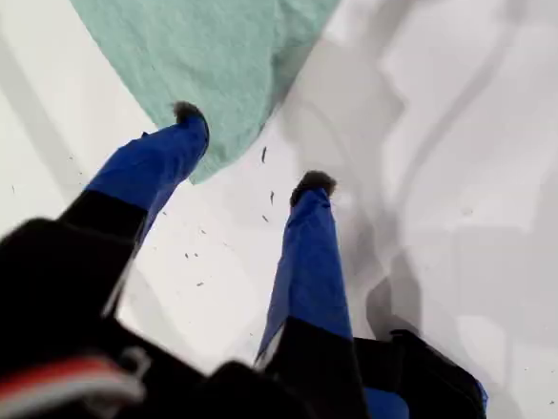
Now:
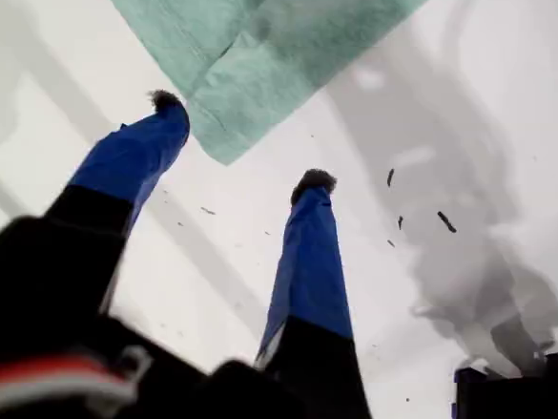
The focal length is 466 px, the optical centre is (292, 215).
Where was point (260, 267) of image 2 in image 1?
[155, 243]
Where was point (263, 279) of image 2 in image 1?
[156, 256]
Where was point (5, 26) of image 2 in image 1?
out of view
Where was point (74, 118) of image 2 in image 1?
[8, 91]
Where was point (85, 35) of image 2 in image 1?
[33, 17]
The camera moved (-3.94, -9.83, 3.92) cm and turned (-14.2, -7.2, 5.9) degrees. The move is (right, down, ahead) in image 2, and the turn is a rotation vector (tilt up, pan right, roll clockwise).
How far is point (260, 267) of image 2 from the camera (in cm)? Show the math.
Match in image 1: (155, 243)
Lens distortion: small
Without the rotation = (155, 243) rotated by (14.2, 7.2, -5.9) degrees = (213, 138)
Disparity in y = 138 - 267 = -129 px
Pixels from centre = 138 - 215 = -77 px
Depth = (focal length * move down - pixels from centre * move ahead) / disparity = (466 * (-9.83) - (-77) * 3.92) / (-129) = (-4580.78 - (-301.84)) / (-129) = -4278.94 / (-129) = 33.2 cm
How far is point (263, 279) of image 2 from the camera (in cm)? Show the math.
Match in image 1: (156, 256)
Lens distortion: small
Without the rotation = (156, 256) rotated by (14.2, 7.2, -5.9) degrees = (216, 151)
Disparity in y = 151 - 279 = -128 px
Pixels from centre = 151 - 215 = -64 px
Depth = (focal length * move down - pixels from centre * move ahead) / disparity = (466 * (-9.83) - (-64) * 3.92) / (-128) = (-4580.78 - (-250.88)) / (-128) = -4329.9 / (-128) = 33.8 cm
